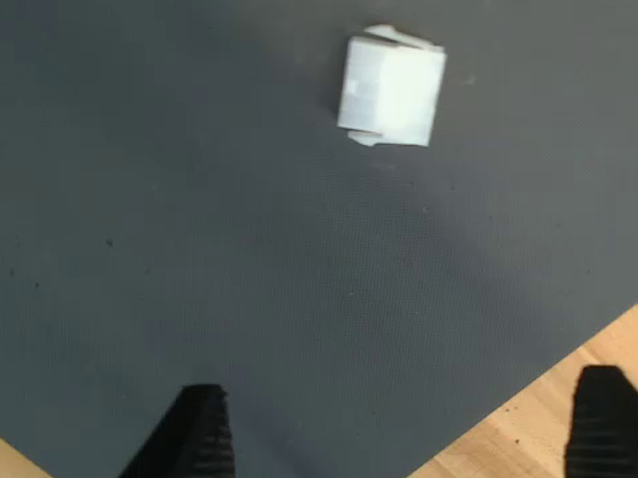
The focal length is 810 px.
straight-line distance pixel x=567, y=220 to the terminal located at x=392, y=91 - 6.5 centimetres.
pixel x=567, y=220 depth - 22.8 centimetres.
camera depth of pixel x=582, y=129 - 21.8 centimetres.
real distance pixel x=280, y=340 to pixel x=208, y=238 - 3.9 centimetres.
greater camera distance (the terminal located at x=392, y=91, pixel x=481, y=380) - Pixel x=481, y=380.
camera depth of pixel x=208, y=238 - 23.6 centimetres.
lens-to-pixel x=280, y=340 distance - 24.8 centimetres.
